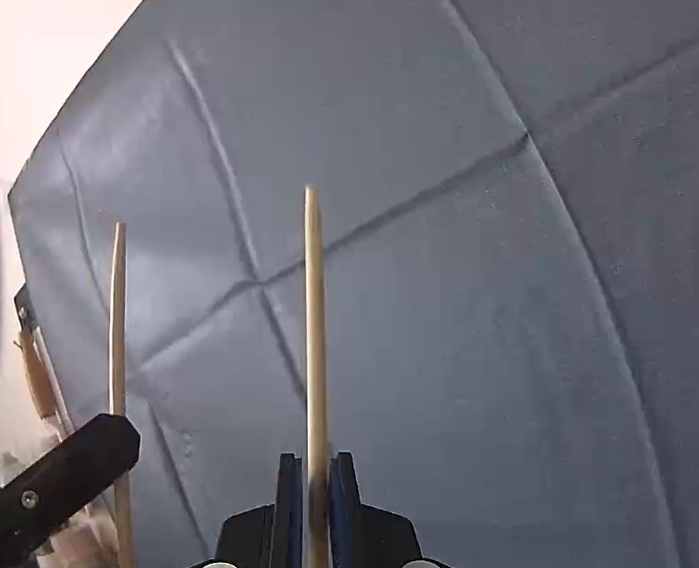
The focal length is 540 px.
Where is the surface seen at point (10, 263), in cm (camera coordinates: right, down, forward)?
(-46.5, -3.8, 63.7)

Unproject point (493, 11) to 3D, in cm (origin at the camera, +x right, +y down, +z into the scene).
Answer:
(8.4, -15.6, 27.2)

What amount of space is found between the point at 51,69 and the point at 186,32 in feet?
0.847

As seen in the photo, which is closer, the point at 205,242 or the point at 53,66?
the point at 205,242

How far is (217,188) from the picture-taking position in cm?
39.7

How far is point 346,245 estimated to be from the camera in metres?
0.338

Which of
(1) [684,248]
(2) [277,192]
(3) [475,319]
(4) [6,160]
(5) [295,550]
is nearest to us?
(5) [295,550]

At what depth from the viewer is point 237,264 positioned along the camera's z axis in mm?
391

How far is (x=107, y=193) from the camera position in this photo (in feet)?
1.576

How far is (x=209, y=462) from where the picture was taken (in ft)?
1.435

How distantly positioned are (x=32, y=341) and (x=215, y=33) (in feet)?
1.527

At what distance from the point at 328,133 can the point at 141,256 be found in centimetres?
22.0

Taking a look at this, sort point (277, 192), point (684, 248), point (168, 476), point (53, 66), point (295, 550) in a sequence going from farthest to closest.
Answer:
point (53, 66) → point (168, 476) → point (277, 192) → point (684, 248) → point (295, 550)

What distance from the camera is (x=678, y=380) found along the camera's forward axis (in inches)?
9.32

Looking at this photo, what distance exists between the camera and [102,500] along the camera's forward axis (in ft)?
1.855

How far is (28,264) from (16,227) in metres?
0.063

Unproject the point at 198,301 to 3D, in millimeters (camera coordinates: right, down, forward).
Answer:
(-121, 13, 420)

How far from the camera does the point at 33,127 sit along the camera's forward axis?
0.566 m

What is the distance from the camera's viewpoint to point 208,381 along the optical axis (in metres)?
0.422

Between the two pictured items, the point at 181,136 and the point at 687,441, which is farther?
the point at 181,136

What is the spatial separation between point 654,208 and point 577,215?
4.2 centimetres

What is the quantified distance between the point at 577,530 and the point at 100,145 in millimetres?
518
